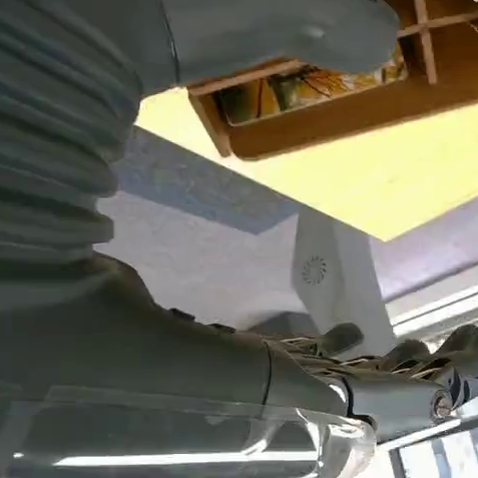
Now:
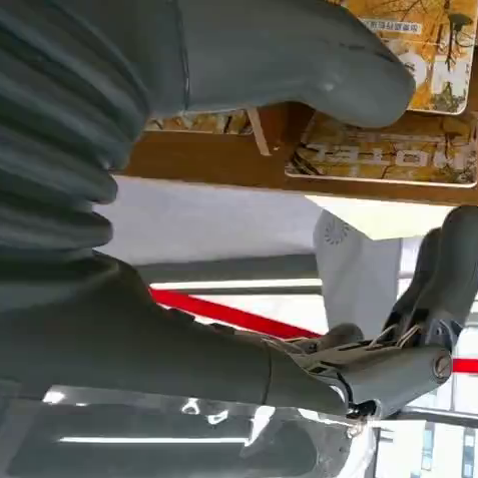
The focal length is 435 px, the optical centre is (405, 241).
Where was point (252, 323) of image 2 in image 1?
hidden
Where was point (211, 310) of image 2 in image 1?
hidden
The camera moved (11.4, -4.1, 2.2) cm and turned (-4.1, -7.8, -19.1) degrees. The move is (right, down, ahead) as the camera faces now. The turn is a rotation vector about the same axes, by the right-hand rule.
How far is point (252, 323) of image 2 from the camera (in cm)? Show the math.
Match in image 1: hidden, so can't triangulate
Depth ≈ 116.3 cm
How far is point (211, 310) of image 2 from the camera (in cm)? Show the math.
Match in image 1: hidden, so can't triangulate
Depth ≈ 109.3 cm
